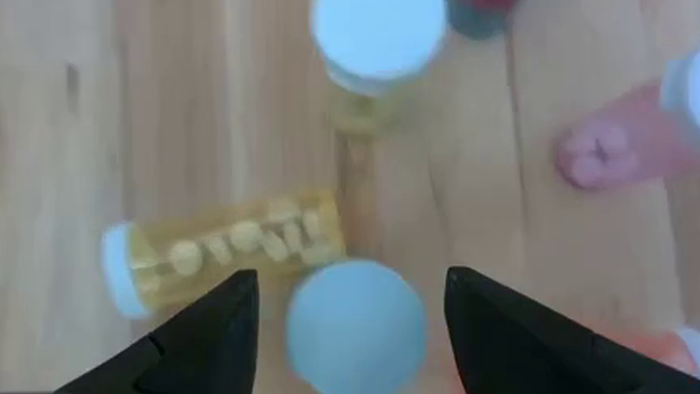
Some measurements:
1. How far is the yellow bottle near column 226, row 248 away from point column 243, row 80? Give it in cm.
5.3
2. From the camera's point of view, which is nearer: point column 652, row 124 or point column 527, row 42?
point column 652, row 124
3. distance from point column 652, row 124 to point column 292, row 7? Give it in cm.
10.6
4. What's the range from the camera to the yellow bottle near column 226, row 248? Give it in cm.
15.6
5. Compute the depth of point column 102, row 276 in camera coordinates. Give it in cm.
15.4
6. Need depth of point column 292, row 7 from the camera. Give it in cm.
16.7
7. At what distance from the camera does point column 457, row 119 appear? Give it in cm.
16.6
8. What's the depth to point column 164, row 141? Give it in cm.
16.0
